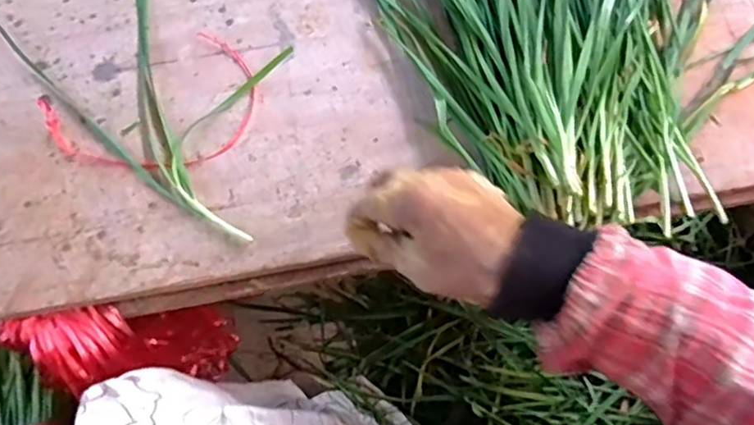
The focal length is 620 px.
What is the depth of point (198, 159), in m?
0.51
